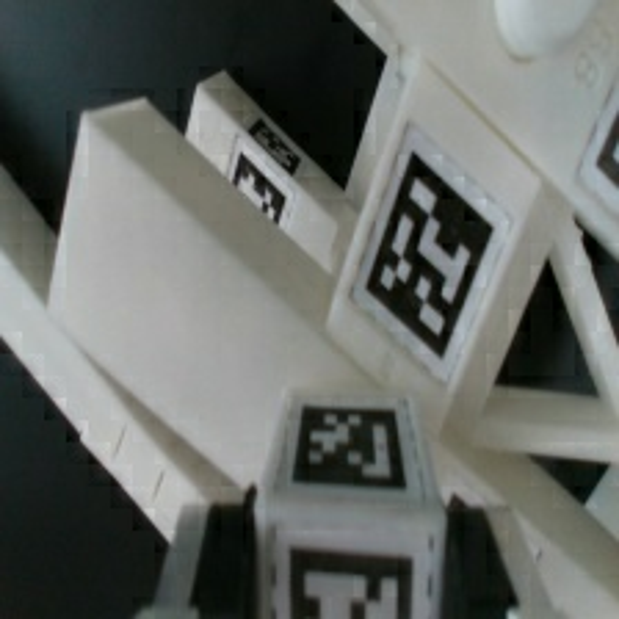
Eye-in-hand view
I want to know how far the spot at (565, 310) is from the camera. Give it in inches. Number only.
7.7
I want to know how far the spot at (310, 316) is from the camera. Give it in inches. Number only.
4.0
I want to know how far the spot at (313, 573) is from the camera. Give it in inches. Number only.
2.6
I want to know how far the spot at (368, 385) is from the camera. Give it in inches. Number only.
4.0
I want to know how far the spot at (385, 169) is from the camera. Give it in inches. Number only.
3.7
